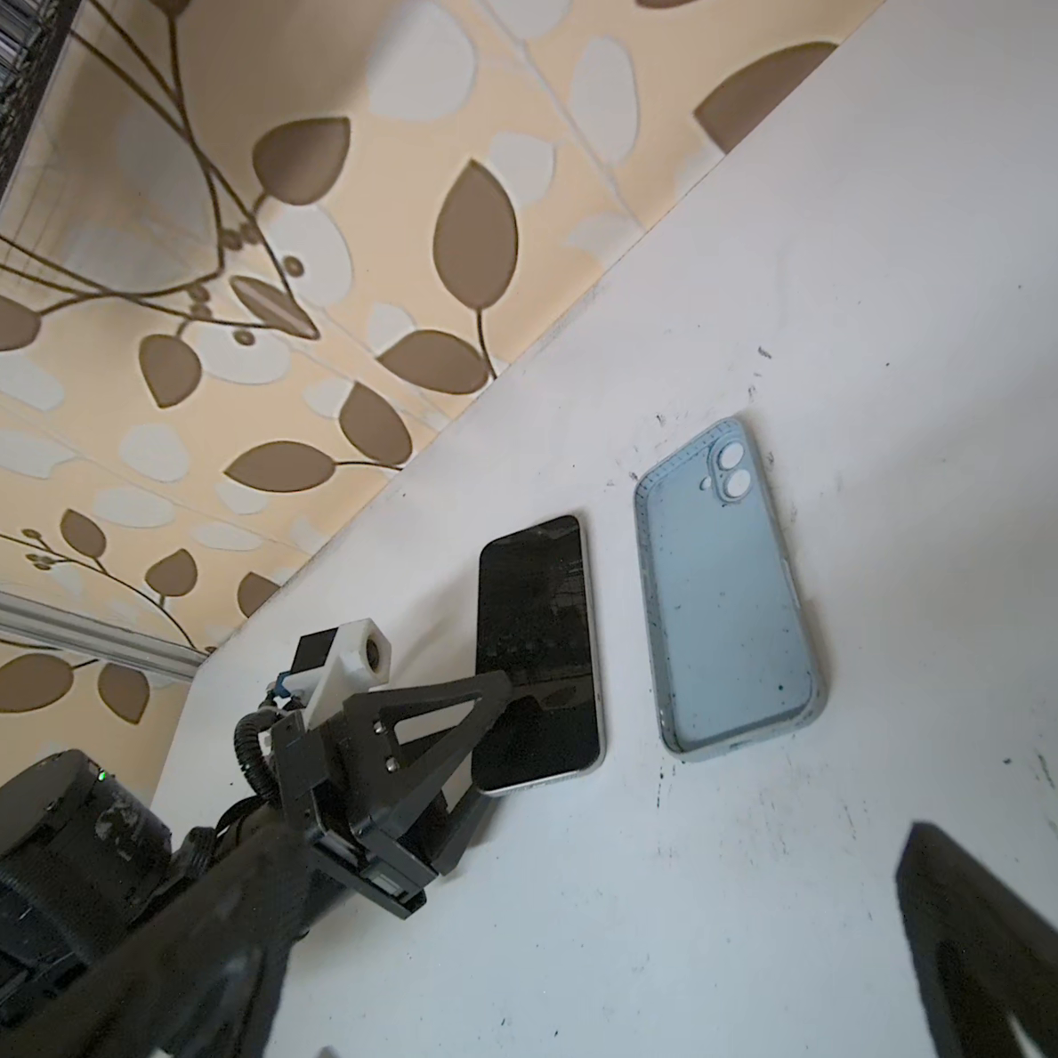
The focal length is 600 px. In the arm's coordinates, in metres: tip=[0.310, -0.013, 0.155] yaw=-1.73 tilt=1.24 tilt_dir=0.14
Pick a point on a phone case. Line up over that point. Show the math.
Phone case: pixel (739, 687)
Where the gripper would land: (904, 934)
Offset right in the picture: about -0.040 m
Offset up in the picture: about 0.085 m
Picture right, in the arm's axes = (cos(yaw), sin(yaw)) = (cos(-1.73), sin(-1.73)) = (-0.159, -0.987)
Picture up, in the arm's axes = (-sin(yaw), cos(yaw)) = (0.987, -0.159)
Move = offset right * picture right + offset up * picture up = -0.040 * (-0.159, -0.987) + 0.085 * (0.987, -0.159) = (0.090, 0.026) m
New position = tip + move = (0.310, -0.013) + (0.090, 0.026) = (0.400, 0.013) m
Distance to move = sqrt(0.090^2 + 0.026^2) = 0.094 m
Lined up before moving (within 0.02 m)? 0.094 >= 0.02, so no
